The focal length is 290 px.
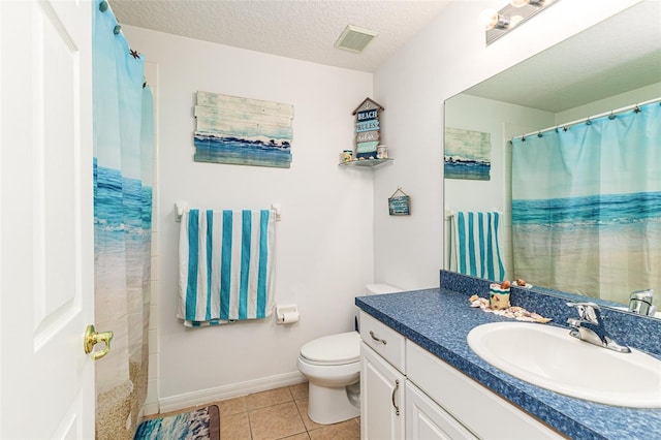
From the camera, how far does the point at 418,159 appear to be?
6.17 ft

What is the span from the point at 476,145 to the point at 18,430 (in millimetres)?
1764

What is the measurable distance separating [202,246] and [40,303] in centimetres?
142

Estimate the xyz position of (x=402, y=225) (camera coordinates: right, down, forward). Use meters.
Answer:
(0.51, 0.04, 2.05)

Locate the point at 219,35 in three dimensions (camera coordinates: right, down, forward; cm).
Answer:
(-72, -119, 188)

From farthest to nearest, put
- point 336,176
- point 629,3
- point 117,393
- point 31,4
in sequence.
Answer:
point 336,176 > point 117,393 > point 629,3 > point 31,4

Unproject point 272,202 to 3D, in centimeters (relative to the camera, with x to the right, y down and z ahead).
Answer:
(-42, -12, 210)

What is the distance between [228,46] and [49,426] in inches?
84.8

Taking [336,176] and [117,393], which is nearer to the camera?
[117,393]

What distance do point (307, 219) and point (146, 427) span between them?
1.58m

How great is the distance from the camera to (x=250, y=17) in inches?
67.4

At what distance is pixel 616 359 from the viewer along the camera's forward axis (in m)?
0.82

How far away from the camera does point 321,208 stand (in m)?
2.25

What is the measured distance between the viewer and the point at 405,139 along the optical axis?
78.9 inches

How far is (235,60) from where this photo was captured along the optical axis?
2018 millimetres

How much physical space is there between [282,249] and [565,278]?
1.62 m

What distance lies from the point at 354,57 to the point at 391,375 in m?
2.07

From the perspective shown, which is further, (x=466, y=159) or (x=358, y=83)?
(x=358, y=83)

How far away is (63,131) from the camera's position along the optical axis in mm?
598

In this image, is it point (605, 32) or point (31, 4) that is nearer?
point (31, 4)

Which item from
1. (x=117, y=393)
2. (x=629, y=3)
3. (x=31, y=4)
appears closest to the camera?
(x=31, y=4)

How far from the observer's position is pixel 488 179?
1452 mm

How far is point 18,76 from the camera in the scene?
1.45 feet
